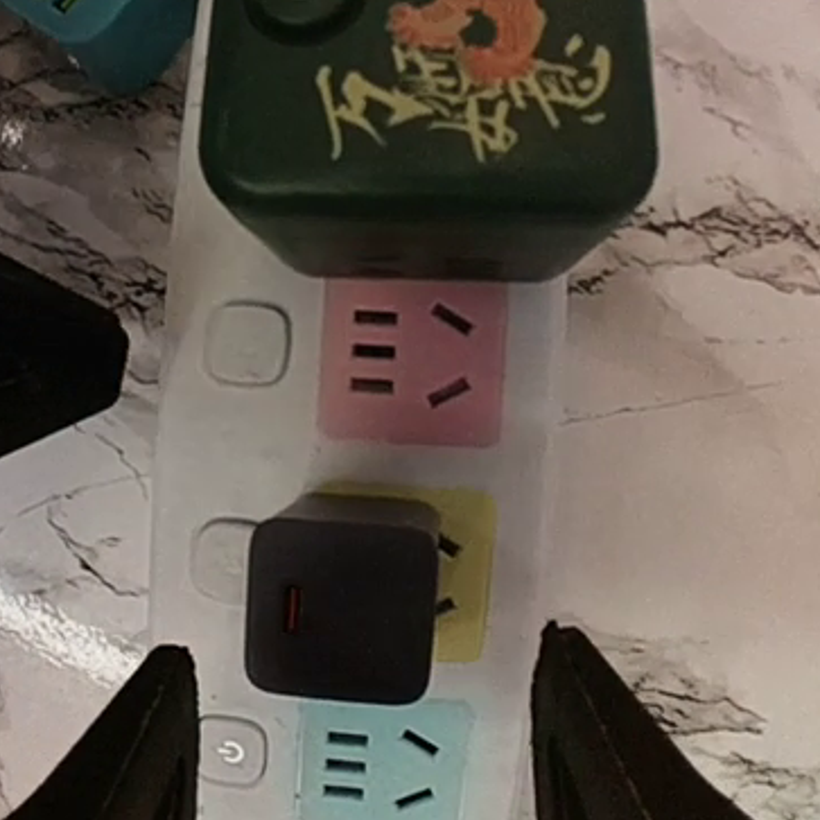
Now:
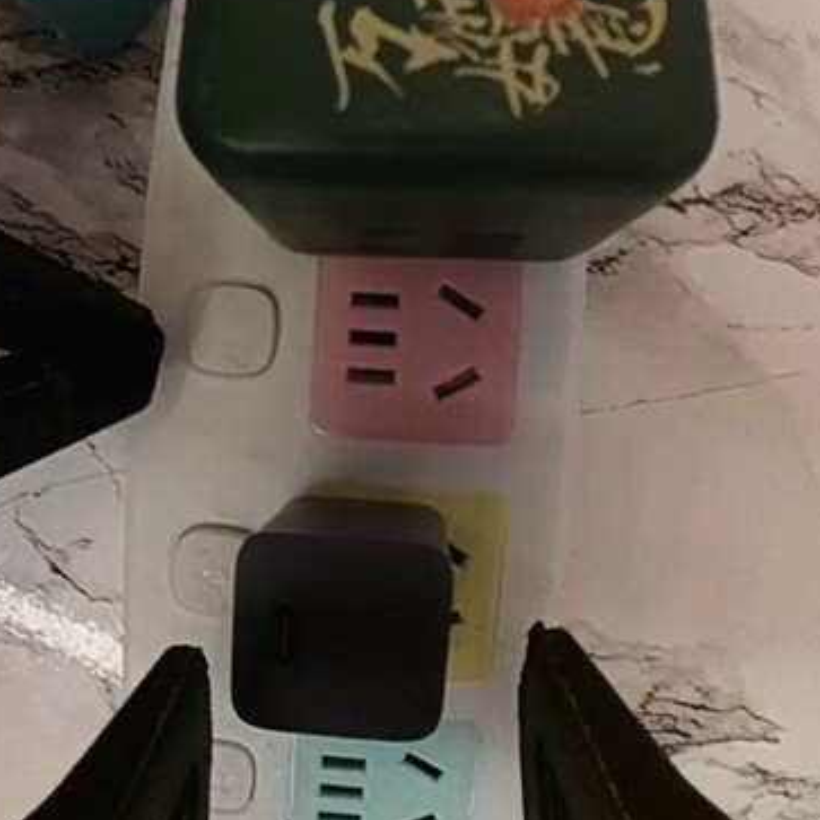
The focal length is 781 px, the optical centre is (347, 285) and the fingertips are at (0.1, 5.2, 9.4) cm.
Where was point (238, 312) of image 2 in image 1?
[253, 328]
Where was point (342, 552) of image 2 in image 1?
[338, 535]
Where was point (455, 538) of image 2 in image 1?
[447, 531]
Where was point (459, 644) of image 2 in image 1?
[450, 626]
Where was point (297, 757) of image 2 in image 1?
[305, 734]
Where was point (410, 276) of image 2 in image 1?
[407, 296]
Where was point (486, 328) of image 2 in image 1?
[475, 342]
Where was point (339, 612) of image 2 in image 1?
[338, 589]
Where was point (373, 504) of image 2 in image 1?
[374, 499]
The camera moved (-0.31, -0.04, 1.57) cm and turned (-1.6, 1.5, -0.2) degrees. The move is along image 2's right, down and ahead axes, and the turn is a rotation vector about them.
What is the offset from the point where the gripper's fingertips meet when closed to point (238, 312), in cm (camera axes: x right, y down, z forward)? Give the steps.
Match in image 1: (253, 328)
Lens distortion: small
Without the rotation = (253, 328) rotated by (1.6, -1.5, 0.2) degrees = (232, 306)
Disparity in x = 232 - 238 = -6 px, too small to triangulate
Depth ≈ 13.1 cm
Right of the camera = (x - centre x) · depth / focal length = (238 - 347) · 13.1 / 781 = -1.8 cm
Down from the camera = (y - centre y) · depth / focal length = (312 - 285) · 13.1 / 781 = 0.5 cm
From the fingertips = (right, down, depth) - fingertips = (-1.8, 0.5, 13.1) - (0.1, 5.2, 9.4) = (-1.9, -4.7, 3.7) cm
Would the fingertips close on that exact spot? no
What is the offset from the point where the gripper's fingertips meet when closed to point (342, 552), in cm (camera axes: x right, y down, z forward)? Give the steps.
Match in image 1: (338, 535)
Lens distortion: small
Without the rotation = (338, 535) rotated by (1.6, -1.5, 0.2) degrees = (317, 511)
Disparity in y = 511 - 552 = -41 px
Pixels from centre = 511 - 285 = 226 px
Depth = (focal length · move down - pixels from centre · move ahead) / disparity = (781 · (-0.04) - 226 · 1.57) / (-41) = (-31.24 - 354.82) / (-41) = -386.06 / (-41) = 9.4 cm
Right of the camera = (x - centre x) · depth / focal length = (342 - 347) · 9.4 / 781 = -0.1 cm
Down from the camera = (y - centre y) · depth / focal length = (552 - 285) · 9.4 / 781 = 3.2 cm
From the fingertips = (right, down, depth) - fingertips = (-0.1, 3.2, 9.4) - (0.1, 5.2, 9.4) = (-0.2, -2.0, 0.0) cm
Would the fingertips close on that exact spot? maybe
